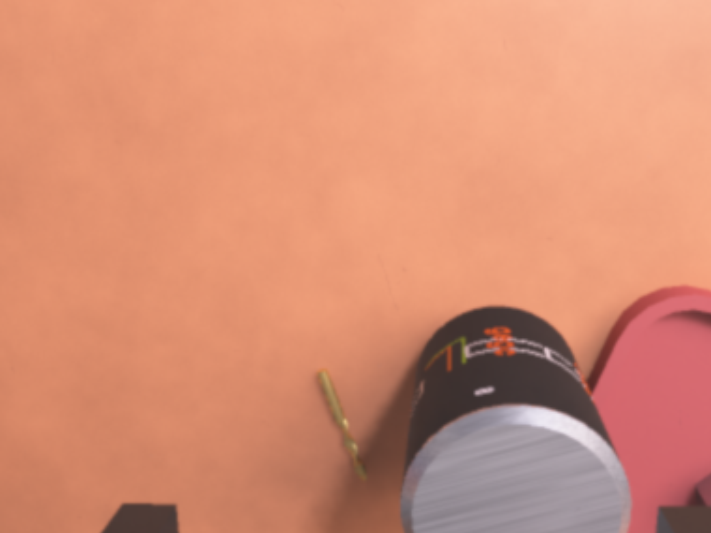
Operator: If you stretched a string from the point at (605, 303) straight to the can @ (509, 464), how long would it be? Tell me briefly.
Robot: Around 12.2 centimetres, point to point.
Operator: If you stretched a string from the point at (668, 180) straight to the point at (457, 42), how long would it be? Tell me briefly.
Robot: Around 10.6 centimetres, point to point.
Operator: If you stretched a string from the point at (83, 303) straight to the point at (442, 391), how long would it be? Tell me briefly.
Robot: Around 18.3 centimetres, point to point.
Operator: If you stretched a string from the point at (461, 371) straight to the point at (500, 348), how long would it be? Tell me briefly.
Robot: Around 2.0 centimetres, point to point.
